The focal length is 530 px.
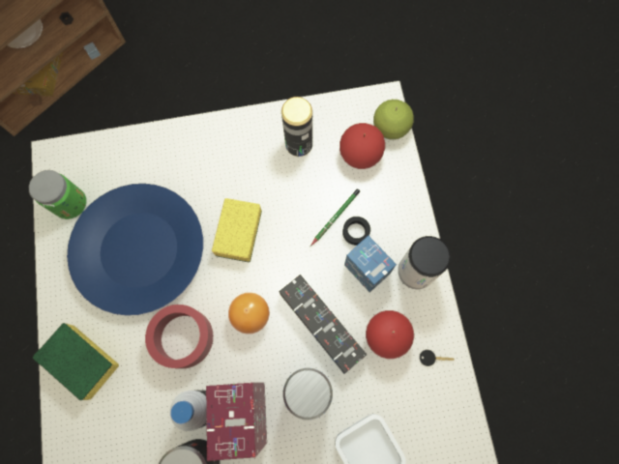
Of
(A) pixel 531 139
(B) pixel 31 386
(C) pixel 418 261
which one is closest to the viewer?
(C) pixel 418 261

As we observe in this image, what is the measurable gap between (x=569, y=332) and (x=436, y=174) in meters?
0.699

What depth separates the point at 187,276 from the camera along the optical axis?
3.017 feet

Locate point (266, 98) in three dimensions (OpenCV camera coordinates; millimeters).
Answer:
(-165, -514, 2022)

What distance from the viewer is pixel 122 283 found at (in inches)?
36.71

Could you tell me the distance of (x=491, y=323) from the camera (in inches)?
69.91

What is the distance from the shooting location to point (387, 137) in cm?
97.6

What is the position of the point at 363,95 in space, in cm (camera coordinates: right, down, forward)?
(10.5, -26.9, 103.5)

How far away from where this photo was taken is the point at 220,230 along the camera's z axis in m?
0.924

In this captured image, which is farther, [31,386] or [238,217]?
[31,386]

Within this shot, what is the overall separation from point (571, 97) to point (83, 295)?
187.6 cm

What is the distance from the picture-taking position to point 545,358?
1742 mm

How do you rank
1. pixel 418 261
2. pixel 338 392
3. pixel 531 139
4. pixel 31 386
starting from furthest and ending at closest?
1. pixel 531 139
2. pixel 31 386
3. pixel 338 392
4. pixel 418 261

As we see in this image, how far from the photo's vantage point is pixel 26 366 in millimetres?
1755

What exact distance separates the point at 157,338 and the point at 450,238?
1243mm

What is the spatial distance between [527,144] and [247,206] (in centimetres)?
140.2

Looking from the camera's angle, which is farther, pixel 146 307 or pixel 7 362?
pixel 7 362

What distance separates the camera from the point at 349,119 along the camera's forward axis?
1021 millimetres

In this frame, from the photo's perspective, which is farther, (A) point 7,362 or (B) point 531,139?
(B) point 531,139

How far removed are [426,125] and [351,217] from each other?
1160 millimetres

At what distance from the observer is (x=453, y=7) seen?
2.126 metres

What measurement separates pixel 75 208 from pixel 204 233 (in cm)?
23.2

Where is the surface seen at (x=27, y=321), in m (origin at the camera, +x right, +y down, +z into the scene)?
(-0.962, 0.305, 1.796)
